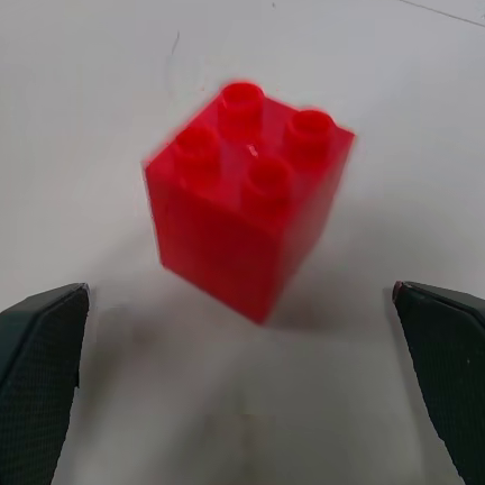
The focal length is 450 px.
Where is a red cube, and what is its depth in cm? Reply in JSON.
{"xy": [246, 213], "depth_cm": 8.0}
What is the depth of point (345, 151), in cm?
9.3
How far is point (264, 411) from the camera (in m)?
0.093
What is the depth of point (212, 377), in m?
0.097
